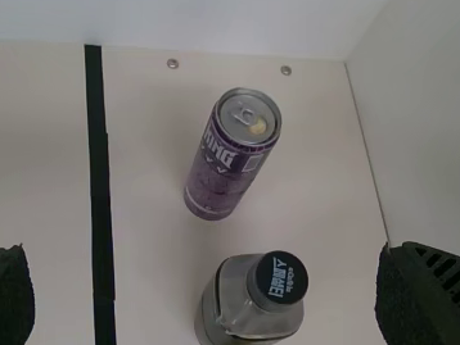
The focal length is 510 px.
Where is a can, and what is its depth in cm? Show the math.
Pixel: (242, 134)
Endpoints: (201, 140), (259, 169)
Apparent size = √((259 - 201)² + (169 - 140)²) = 65 px
True size ≈ 5.3 cm
Distance from the camera = focal length · true size / apparent size = 510 · 5.3 / 65 = 41.6 cm
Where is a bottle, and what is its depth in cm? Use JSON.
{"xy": [249, 309], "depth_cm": 35.6}
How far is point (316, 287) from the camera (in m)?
0.526
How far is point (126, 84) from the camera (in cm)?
55.7
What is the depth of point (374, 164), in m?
0.602
